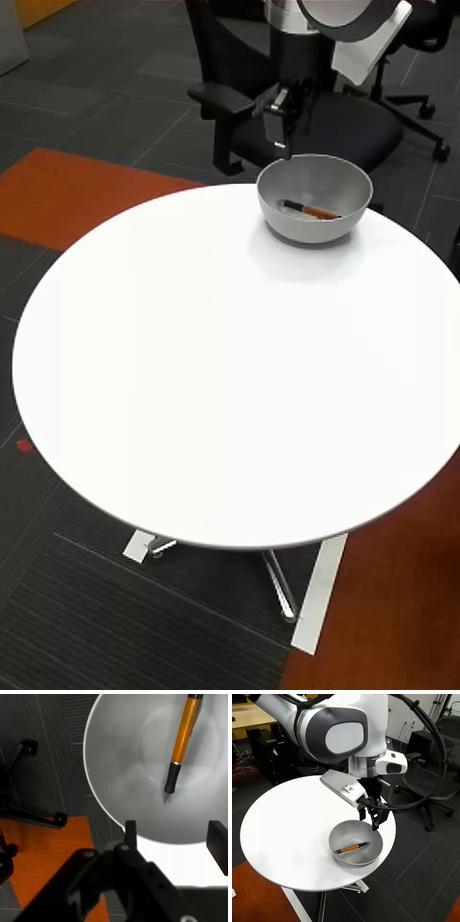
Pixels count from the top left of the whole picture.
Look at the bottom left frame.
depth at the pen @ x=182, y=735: 218 mm.
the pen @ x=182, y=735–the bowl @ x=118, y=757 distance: 69 mm.
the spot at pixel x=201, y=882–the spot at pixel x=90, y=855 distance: 269 mm.
